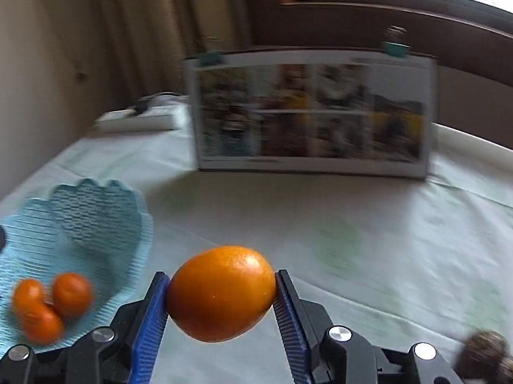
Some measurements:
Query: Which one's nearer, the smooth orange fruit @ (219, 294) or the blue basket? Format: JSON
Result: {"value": "smooth orange fruit"}
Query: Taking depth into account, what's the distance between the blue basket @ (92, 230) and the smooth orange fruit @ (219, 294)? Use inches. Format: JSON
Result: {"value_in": 9.6}
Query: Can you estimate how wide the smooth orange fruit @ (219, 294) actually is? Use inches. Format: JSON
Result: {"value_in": 1.7}
